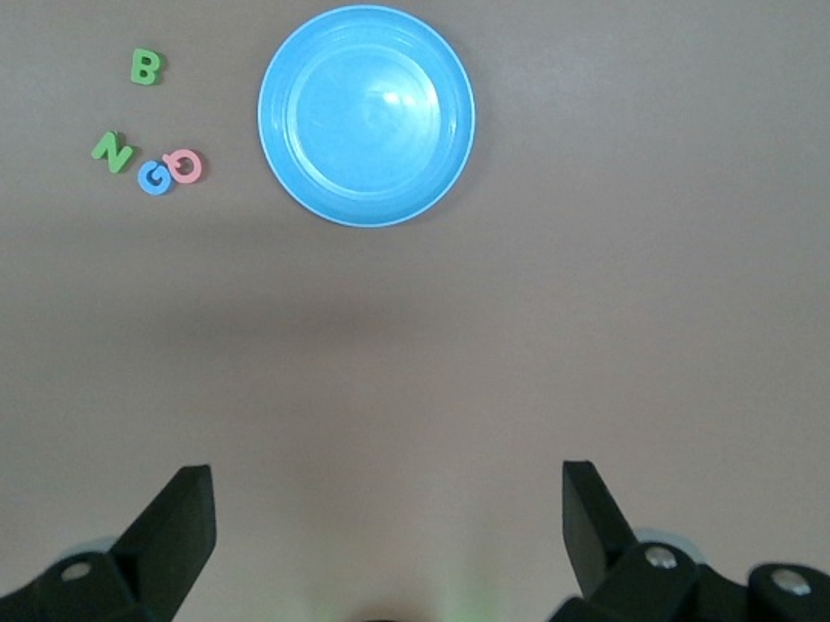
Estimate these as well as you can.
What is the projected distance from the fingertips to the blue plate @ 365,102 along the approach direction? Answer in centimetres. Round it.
41 cm

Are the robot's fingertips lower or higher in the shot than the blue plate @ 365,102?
Lower

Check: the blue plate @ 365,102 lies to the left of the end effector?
Yep

